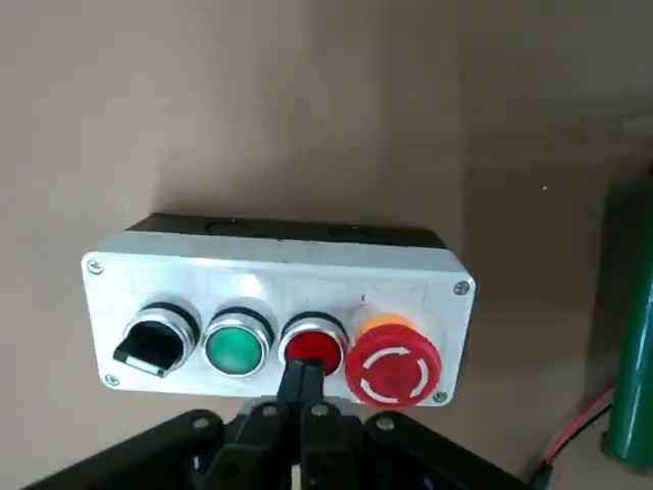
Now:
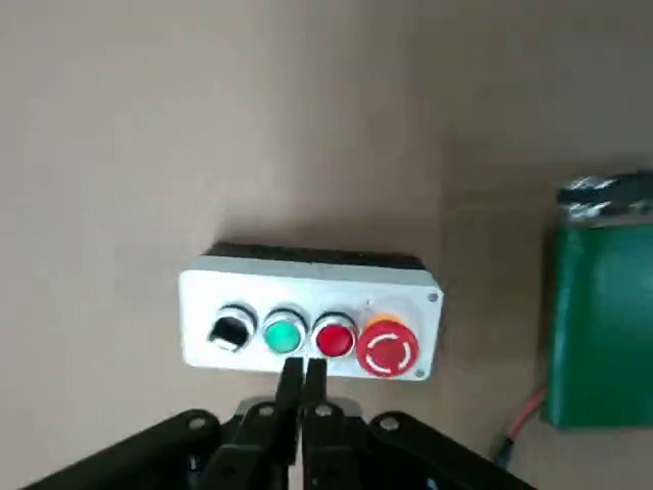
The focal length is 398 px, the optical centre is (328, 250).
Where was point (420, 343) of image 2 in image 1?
[443, 358]
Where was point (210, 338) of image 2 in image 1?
[120, 355]
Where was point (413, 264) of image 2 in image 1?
[431, 242]
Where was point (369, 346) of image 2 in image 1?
[366, 365]
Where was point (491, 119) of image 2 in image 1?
[541, 30]
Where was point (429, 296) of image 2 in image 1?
[455, 287]
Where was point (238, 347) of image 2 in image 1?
[165, 367]
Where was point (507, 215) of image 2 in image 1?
[558, 173]
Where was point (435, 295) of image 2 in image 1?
[464, 285]
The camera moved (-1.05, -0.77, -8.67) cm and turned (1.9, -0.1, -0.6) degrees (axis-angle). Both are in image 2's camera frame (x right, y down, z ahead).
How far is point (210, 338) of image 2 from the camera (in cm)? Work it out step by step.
Match in image 1: (120, 355)
Lens distortion: small
Corrected for the turn = (120, 355) rotated by (-1.9, 0.1, 0.6) degrees = (118, 367)
Disparity in x = 118 - 210 = -92 px
Pixels from centre = 118 - 328 = -210 px
Depth = (focal length × move right - pixels from centre × move ahead) / disparity = (398 × (-1.05) - (-210) × (-8.67)) / (-92) = (-417.9 - 1820.7) / (-92) = -2238.6 / (-92) = 24.3 cm
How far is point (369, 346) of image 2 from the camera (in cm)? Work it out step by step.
Match in image 1: (366, 365)
Lens distortion: small
Corrected for the turn = (366, 365) rotated by (-1.9, 0.1, 0.6) degrees = (366, 380)
Disparity in y = 380 - 346 = 34 px
Pixels from centre = 380 - 250 = 130 px
Depth = (focal length × move down - pixels from centre × move ahead) / disparity = (398 × (-0.77) - 130 × (-8.67)) / 34 = (-306.46 - (-1127.1)) / 34 = 820.64 / 34 = 24.1 cm
